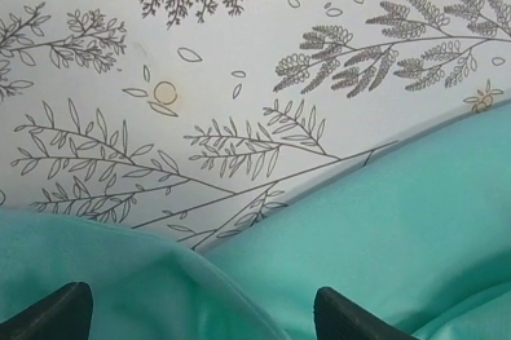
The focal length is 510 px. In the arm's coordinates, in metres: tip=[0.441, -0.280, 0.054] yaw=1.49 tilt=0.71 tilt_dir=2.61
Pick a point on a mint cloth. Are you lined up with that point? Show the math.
Mint cloth: at (479, 237)
Going straight down, the gripper lands at: (172, 269)
Offset right in the image ≈ 0.127 m
Offset up in the image ≈ 0.003 m
Image right, in the arm's axes = (cos(yaw), sin(yaw)) = (cos(1.49), sin(1.49)) = (0.081, 0.997)
Image up, in the arm's axes = (-sin(yaw), cos(yaw)) = (-0.997, 0.081)
Move = offset right × image right + offset up × image up = 0.127 × (0.081, 0.997) + 0.003 × (-0.997, 0.081) = (0.007, 0.127) m
Goal = tip + move = (0.441, -0.280) + (0.007, 0.127) = (0.448, -0.153) m
Length of the move = √(0.007² + 0.127²) = 0.127 m
Lined up (within 0.02 m)? 0.127 ≥ 0.02, so no
